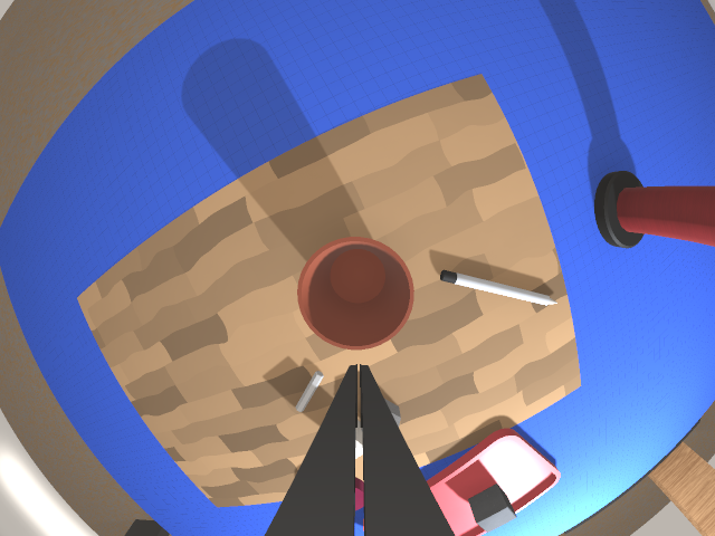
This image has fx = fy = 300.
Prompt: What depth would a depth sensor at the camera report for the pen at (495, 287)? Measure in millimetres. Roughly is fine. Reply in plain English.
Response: From the lens, the pen at (495, 287) is about 269 mm away.

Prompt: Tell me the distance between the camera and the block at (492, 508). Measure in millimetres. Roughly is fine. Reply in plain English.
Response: The camera is separated from the block at (492, 508) by 287 mm.

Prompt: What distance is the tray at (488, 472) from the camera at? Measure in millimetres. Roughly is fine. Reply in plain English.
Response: The tray at (488, 472) sits 318 mm from the camera.

